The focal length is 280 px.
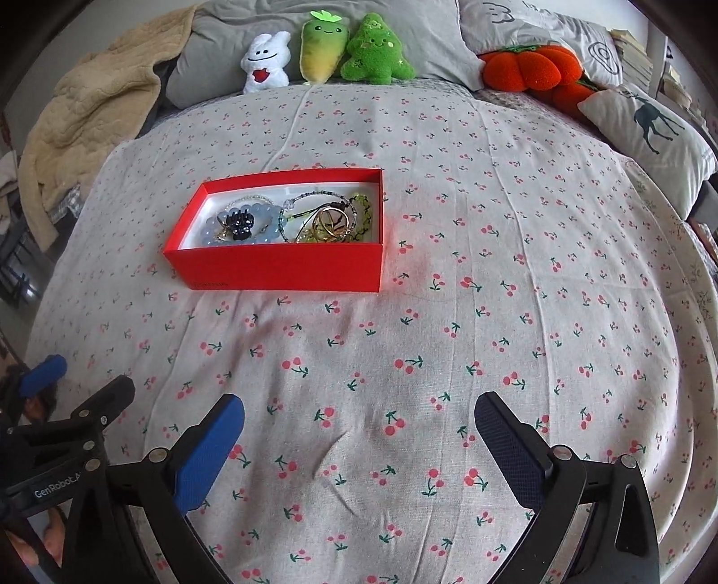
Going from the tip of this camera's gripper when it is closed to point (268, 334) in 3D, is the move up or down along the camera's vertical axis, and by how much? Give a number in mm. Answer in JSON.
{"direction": "up", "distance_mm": 22}

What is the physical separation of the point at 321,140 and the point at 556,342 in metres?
0.370

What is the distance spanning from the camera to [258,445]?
0.525ft

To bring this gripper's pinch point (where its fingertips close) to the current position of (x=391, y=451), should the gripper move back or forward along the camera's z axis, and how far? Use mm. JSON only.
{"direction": "forward", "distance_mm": 24}

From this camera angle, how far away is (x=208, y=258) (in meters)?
0.186

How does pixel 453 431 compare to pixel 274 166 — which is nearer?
pixel 453 431

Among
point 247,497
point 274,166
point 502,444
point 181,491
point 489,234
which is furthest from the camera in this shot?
point 274,166

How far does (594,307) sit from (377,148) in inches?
12.28

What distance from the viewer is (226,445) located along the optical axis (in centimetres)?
8.5

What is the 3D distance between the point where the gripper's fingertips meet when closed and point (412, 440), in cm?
5.8

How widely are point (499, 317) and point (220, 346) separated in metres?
0.222

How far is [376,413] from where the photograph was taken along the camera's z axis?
17.0cm

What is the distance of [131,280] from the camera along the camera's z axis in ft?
0.746

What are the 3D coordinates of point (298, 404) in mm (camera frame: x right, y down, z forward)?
(-41, 59, 173)

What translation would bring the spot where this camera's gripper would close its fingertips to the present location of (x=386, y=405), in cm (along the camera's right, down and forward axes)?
(1.6, 2.2, 4.4)

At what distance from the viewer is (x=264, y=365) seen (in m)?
0.190

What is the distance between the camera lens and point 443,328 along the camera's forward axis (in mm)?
196

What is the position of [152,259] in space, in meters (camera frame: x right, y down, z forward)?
(-0.229, -0.062, 0.238)

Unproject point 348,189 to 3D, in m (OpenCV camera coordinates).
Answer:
(-0.010, -0.109, 0.221)

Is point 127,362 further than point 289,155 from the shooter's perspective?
No

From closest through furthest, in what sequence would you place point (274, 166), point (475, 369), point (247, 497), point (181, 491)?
point (181, 491) → point (247, 497) → point (475, 369) → point (274, 166)

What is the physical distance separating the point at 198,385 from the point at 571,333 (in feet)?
1.014

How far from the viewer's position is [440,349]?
0.615 ft

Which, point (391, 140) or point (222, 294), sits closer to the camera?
point (222, 294)

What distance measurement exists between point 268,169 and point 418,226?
201 millimetres

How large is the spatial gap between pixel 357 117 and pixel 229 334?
13.58 inches

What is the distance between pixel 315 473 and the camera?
145mm
